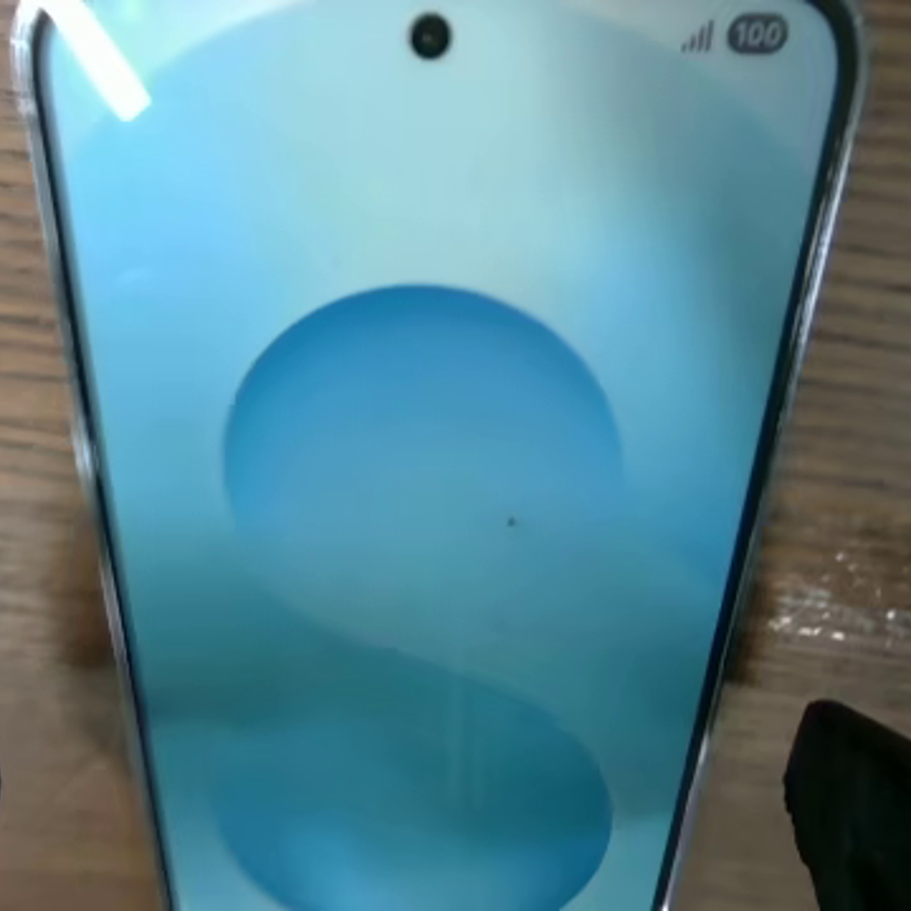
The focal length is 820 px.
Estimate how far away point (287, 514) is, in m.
0.090
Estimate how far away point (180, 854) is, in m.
0.115
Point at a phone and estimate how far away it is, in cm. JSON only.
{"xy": [439, 223], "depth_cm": 7.7}
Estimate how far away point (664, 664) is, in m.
0.099
